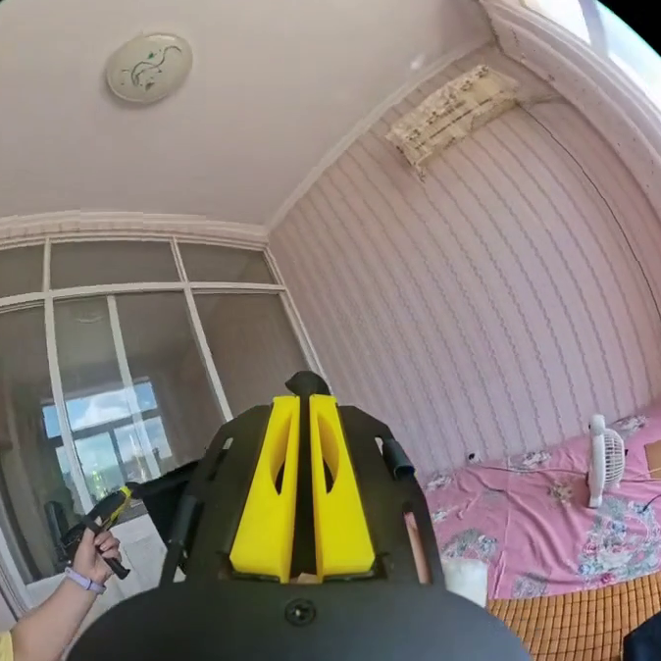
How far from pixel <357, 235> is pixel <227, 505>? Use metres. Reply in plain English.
About 2.14 m.
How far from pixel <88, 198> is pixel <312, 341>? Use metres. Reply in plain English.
About 2.06 m.
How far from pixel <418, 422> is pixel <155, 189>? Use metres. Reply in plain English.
About 2.46 m.
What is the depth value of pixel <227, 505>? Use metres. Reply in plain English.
Roughly 0.06 m.
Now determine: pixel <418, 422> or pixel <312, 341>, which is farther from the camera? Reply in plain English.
I'd go with pixel <312, 341>.
